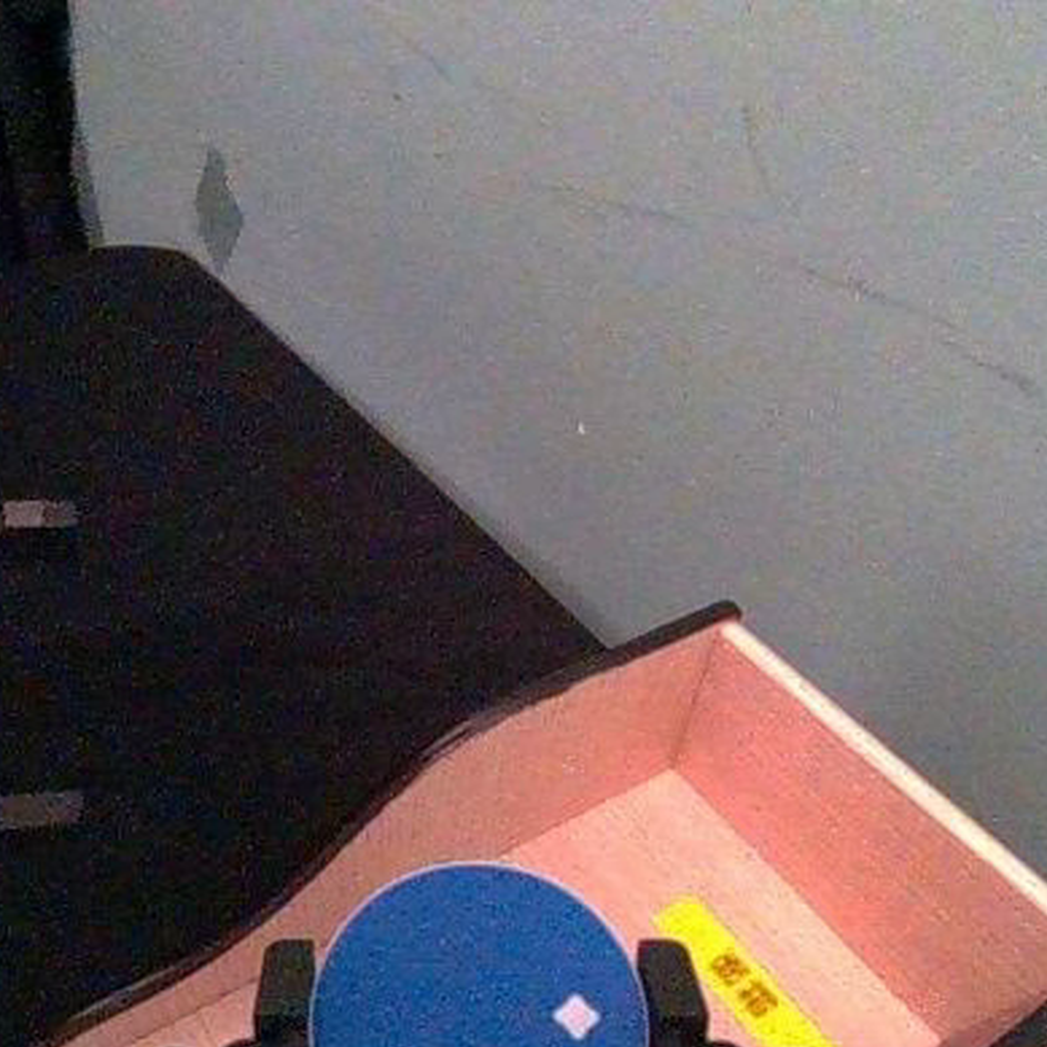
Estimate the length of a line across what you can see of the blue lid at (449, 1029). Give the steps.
True size ≈ 4.7 cm
Opposite edges: (313, 1029), (647, 1029)
Size in pixels = 647 − 313 = 334 px
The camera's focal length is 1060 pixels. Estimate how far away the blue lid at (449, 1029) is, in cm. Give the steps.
Distance = focal length × true size / size in pixels = 1060 × 4.7 / 334 = 14.9 cm
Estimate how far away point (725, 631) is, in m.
0.256
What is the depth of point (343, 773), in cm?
39.4
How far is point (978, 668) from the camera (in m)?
0.311
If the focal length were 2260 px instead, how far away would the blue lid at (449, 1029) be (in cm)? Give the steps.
Distance = focal length × true size / size in pixels = 2260 × 4.7 / 334 = 31.8 cm
